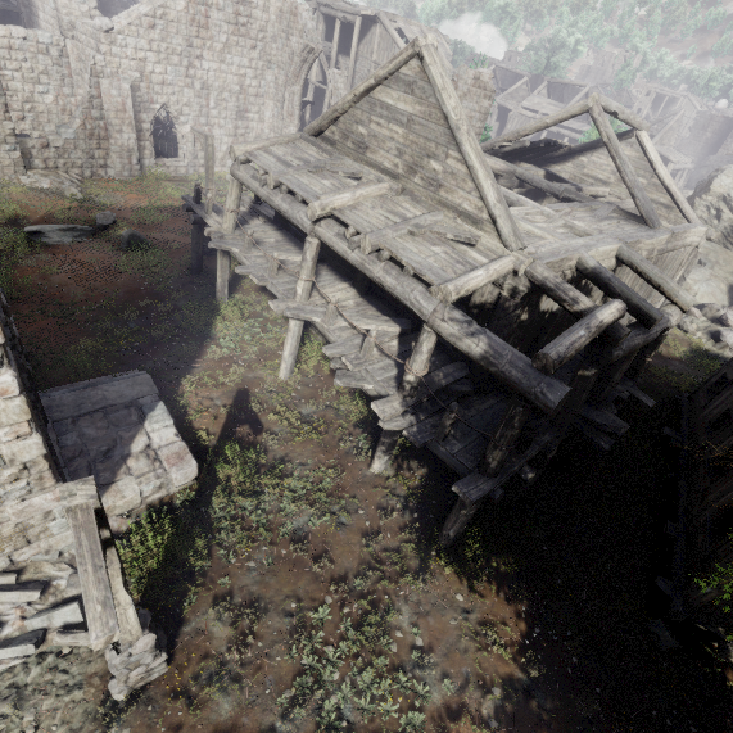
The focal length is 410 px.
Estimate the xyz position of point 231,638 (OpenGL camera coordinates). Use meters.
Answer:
(-2.39, -4.84, -7.40)

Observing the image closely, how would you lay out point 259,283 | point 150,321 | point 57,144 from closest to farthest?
point 259,283
point 150,321
point 57,144

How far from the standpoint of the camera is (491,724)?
6942mm

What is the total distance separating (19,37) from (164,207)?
11.6 meters

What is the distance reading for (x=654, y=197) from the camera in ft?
58.8

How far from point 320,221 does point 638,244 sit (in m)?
9.86

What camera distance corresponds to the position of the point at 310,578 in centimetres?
840

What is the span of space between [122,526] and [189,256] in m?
12.4

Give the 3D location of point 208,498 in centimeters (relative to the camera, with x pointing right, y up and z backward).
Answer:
(-358, -300, -945)

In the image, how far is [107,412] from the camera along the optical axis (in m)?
9.97

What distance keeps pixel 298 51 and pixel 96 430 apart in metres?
24.9

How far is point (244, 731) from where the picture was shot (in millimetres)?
6464

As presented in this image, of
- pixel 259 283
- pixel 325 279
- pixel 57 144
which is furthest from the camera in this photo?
pixel 57 144

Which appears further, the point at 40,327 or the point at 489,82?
the point at 489,82

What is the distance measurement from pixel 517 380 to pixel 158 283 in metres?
14.2

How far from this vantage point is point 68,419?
9.62 m

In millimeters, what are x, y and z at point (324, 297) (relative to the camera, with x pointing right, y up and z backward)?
(-1189, 1972, -11667)

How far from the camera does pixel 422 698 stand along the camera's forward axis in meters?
7.06

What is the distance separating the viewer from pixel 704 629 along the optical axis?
8.50 metres

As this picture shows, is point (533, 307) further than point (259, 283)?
No

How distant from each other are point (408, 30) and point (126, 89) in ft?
77.7

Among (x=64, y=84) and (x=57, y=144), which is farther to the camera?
(x=64, y=84)

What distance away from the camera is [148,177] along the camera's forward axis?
79.7 ft
